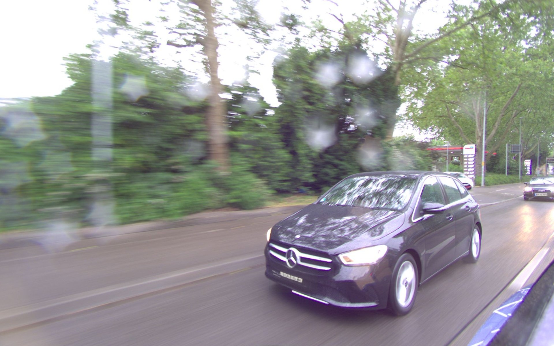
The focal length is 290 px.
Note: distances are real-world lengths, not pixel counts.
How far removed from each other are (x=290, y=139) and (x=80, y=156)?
841cm

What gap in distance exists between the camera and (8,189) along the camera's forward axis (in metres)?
6.08

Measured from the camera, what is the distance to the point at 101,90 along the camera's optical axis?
6783mm

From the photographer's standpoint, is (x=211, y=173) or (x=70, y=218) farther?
(x=211, y=173)

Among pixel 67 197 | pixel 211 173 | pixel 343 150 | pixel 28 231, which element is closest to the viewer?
pixel 28 231

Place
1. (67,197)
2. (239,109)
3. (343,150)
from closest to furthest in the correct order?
(67,197) → (239,109) → (343,150)

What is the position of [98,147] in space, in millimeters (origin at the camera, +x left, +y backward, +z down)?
(4145, -6795, -513)

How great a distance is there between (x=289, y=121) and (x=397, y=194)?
8220mm

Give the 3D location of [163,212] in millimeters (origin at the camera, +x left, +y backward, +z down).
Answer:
(3016, -7886, 1144)

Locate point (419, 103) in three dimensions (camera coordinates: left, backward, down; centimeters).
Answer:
(-1713, -3364, -746)

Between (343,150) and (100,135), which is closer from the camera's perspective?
(100,135)

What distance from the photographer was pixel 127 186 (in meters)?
7.38

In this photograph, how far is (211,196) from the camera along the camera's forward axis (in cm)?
910

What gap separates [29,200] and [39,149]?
1075 mm

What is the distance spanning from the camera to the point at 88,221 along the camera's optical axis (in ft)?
21.8

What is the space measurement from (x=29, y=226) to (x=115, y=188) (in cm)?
178

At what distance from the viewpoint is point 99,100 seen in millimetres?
6795

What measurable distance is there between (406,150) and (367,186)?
13.1m

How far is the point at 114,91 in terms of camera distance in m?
6.76

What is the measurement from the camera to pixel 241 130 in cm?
1056

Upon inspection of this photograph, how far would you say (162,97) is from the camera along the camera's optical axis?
25.0 feet

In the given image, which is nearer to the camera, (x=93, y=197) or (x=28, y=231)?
(x=28, y=231)

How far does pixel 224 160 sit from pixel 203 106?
1.99 metres
